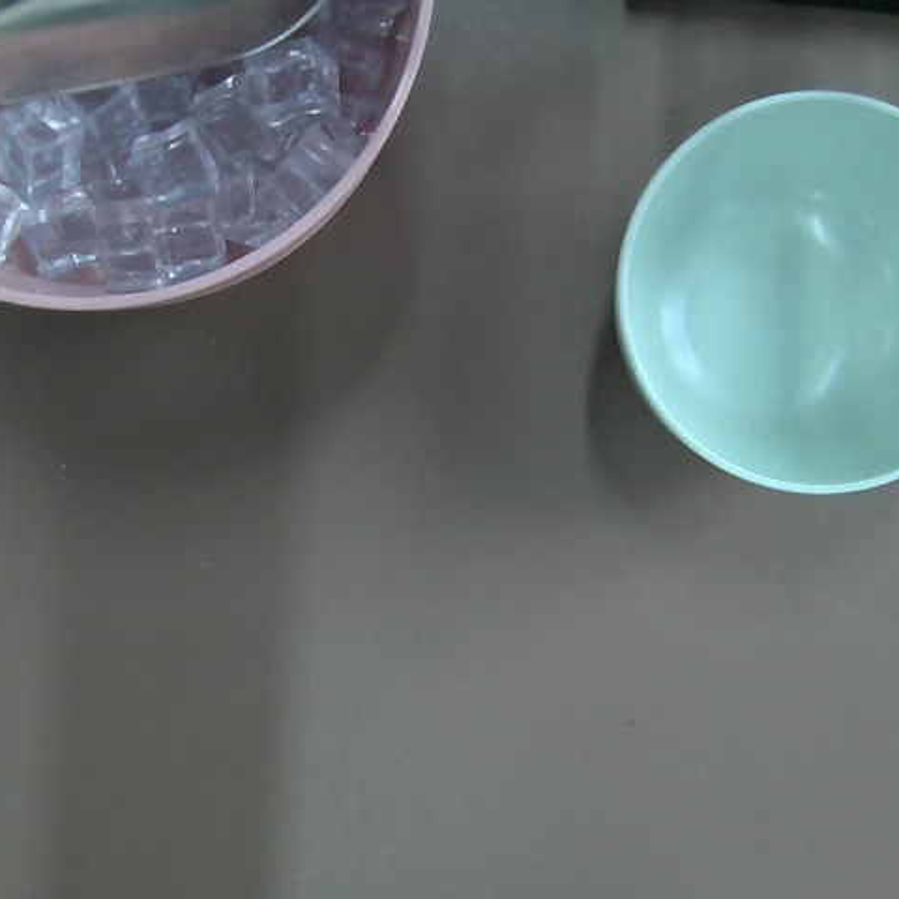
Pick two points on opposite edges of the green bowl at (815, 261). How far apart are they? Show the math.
Real span: about 13.4 cm
Edges: (812, 92), (812, 491)
Apparent span = 491 - 92 = 399 px
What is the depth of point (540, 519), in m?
0.338
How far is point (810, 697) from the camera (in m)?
0.338
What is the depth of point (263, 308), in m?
0.339
